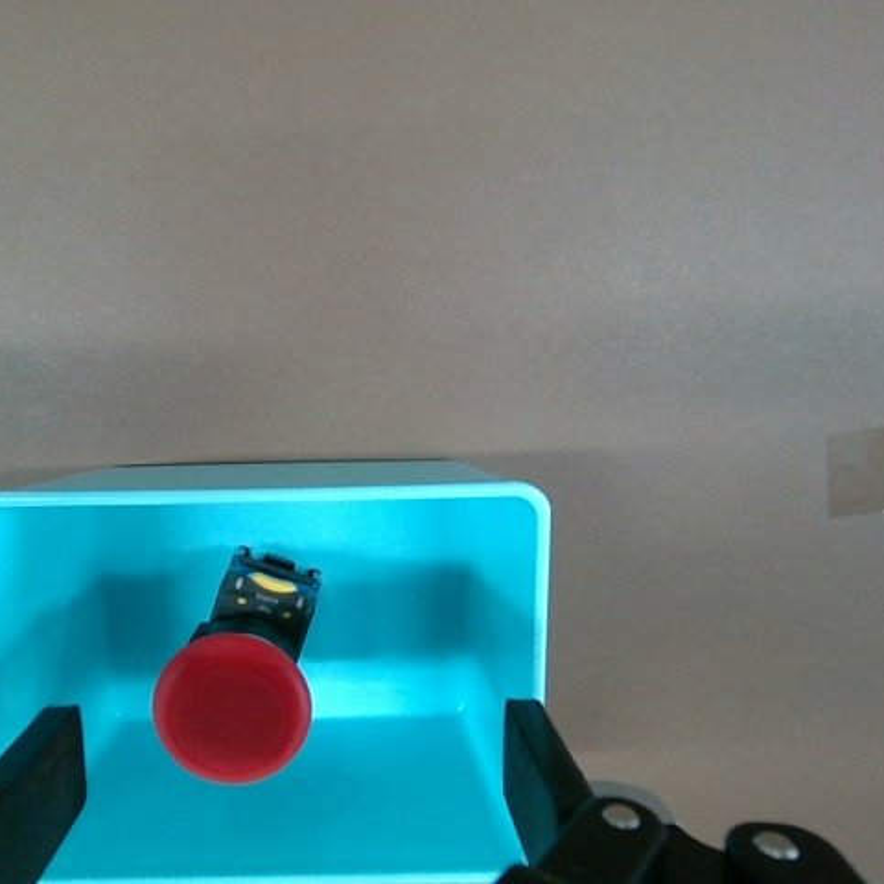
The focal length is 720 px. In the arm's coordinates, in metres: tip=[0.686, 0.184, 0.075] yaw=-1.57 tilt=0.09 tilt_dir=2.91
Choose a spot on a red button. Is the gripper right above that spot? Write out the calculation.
Red button: pixel (231, 708)
Where the gripper would land: (299, 707)
Error right in the image ≈ -0.017 m
Error up in the image ≈ 0.000 m
Image right, in the arm's axes = (cos(yaw), sin(yaw)) = (cos(-1.57), sin(-1.57)) = (0.001, -1.000)
Image up, in the arm's axes = (-sin(yaw), cos(yaw)) = (1.000, 0.001)
Move = error right * image right + error up * image up = -0.017 * (0.001, -1.000) + 0.000 * (1.000, 0.001) = (0.000, 0.017) m
New position = tip + move = (0.686, 0.184) + (0.000, 0.017) = (0.686, 0.201) m
Distance to move = sqrt(0.000^2 + 0.017^2) = 0.017 m
Lined up (within 0.02 m)? 0.017 < 0.02, so yes
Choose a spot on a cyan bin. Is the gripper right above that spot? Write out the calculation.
Cyan bin: pixel (253, 494)
Where the gripper would land: (299, 707)
Error right in the image ≈ -0.011 m
Error up in the image ≈ 0.049 m
Image right, in the arm's axes = (cos(yaw), sin(yaw)) = (cos(-1.57), sin(-1.57)) = (0.001, -1.000)
Image up, in the arm's axes = (-sin(yaw), cos(yaw)) = (1.000, 0.001)
Move = error right * image right + error up * image up = -0.011 * (0.001, -1.000) + 0.049 * (1.000, 0.001) = (0.049, 0.011) m
New position = tip + move = (0.686, 0.184) + (0.049, 0.011) = (0.735, 0.195) m
Distance to move = sqrt(0.049^2 + 0.011^2) = 0.050 m
Lined up (within 0.02 m)? 0.050 >= 0.02, so no
